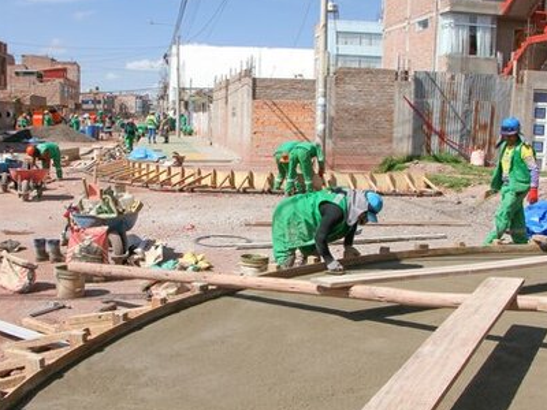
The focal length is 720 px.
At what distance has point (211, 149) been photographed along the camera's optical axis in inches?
1232

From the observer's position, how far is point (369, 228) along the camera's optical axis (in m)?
10.9

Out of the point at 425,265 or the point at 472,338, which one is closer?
the point at 472,338

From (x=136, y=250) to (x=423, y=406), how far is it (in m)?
6.18

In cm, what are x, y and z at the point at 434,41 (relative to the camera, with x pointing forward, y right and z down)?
(2904, 644, -656)

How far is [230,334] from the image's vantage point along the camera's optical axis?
155 inches

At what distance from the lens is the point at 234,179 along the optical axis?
49.9 ft

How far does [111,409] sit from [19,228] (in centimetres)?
792

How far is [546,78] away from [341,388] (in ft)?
67.5

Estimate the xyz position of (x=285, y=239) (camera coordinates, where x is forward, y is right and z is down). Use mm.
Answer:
(6088, 97, 295)

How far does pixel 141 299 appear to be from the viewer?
21.3 ft

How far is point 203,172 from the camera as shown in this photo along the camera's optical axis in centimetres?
1601

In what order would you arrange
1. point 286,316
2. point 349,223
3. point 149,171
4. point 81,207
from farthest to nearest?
point 149,171 > point 81,207 > point 349,223 > point 286,316

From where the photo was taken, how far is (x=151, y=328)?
4.04 m

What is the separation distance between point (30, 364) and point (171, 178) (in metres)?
12.5

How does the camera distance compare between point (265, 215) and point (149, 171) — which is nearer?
point (265, 215)

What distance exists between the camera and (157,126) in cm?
4376

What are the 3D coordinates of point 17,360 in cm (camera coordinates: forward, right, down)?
(386, -139, 84)

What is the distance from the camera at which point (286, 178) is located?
12.9m

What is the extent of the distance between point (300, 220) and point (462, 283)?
5.13ft

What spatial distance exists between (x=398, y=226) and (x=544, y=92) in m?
12.8

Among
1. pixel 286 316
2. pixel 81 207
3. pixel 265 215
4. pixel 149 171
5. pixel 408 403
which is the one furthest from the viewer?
pixel 149 171

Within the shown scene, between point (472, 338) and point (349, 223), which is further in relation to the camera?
point (349, 223)
